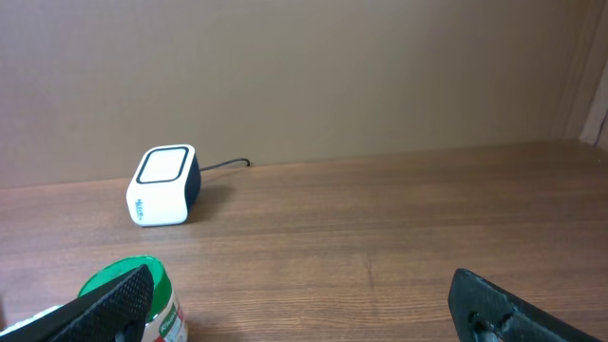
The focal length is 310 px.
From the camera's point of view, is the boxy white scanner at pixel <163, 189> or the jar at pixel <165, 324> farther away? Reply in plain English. In this photo, of the jar at pixel <165, 324> and the boxy white scanner at pixel <163, 189>, the more distant one is the boxy white scanner.
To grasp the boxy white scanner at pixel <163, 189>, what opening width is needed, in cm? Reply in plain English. The estimated width of the boxy white scanner at pixel <163, 189> is 10 cm.
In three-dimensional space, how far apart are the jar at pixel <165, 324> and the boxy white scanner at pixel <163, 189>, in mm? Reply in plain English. Measured point to point, the jar at pixel <165, 324> and the boxy white scanner at pixel <163, 189> are 246 mm apart.
